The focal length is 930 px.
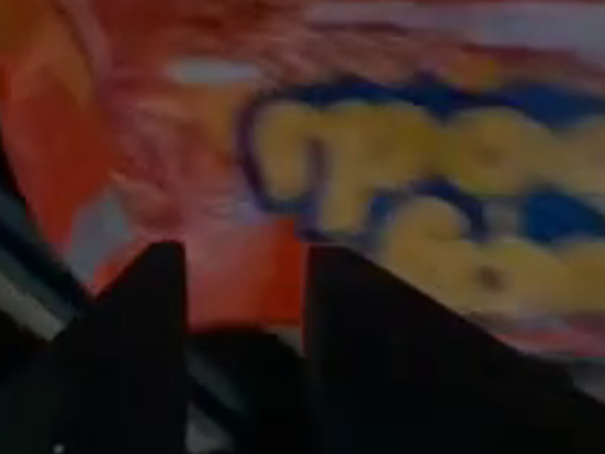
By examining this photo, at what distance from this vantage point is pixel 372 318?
8.5cm

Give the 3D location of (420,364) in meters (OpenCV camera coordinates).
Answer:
(0.009, 0.011, 0.077)

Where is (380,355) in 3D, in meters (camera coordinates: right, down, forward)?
(0.006, 0.011, 0.081)

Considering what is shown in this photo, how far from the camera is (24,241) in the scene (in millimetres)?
201

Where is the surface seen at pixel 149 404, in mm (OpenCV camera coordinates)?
(-12, 13, 71)

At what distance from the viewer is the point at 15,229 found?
0.199m

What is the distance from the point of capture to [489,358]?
0.256ft

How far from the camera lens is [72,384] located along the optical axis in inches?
2.70

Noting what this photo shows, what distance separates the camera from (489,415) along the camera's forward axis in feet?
0.226

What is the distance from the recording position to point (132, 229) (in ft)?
0.524

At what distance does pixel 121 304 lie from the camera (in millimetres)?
84

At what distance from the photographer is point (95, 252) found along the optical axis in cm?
16.5
